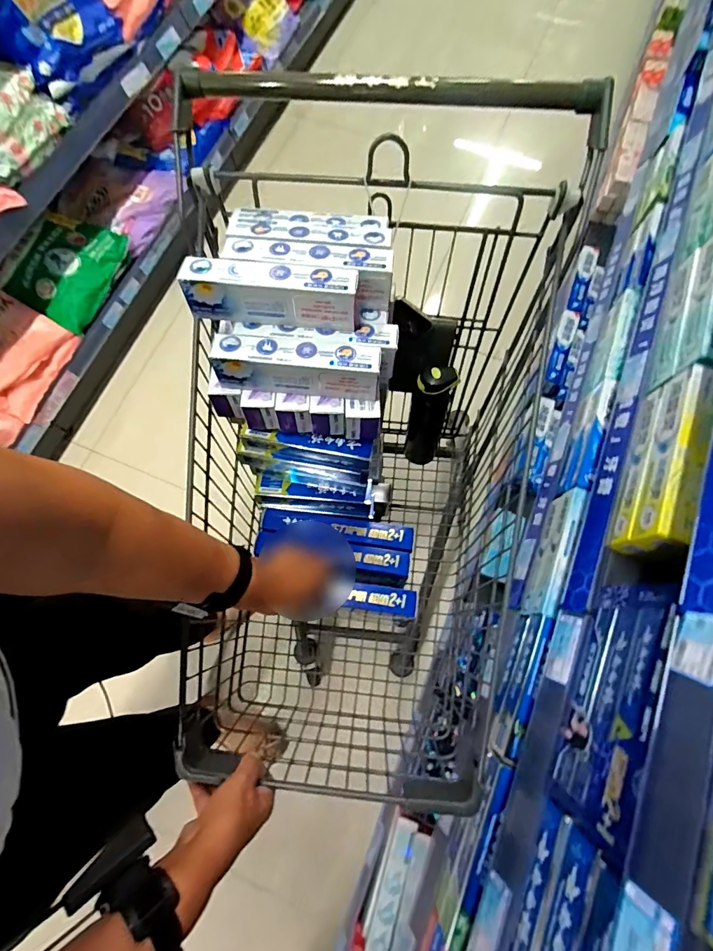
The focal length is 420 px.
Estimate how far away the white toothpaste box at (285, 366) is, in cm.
52.1
